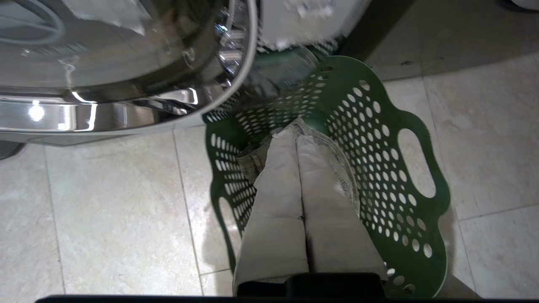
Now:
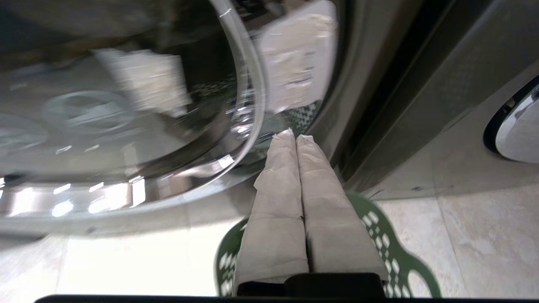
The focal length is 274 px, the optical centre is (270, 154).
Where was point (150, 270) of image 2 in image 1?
[140, 172]
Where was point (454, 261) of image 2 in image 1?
[435, 137]
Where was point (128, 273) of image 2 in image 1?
[118, 177]
